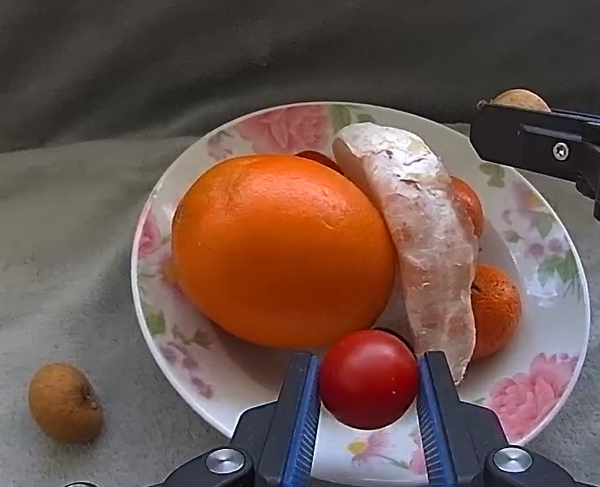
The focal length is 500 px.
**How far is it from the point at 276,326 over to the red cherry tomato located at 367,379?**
roughly 0.050 m

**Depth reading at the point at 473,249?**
roughly 0.154 m

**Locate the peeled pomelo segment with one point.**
420,228

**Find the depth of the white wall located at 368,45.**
not in the image

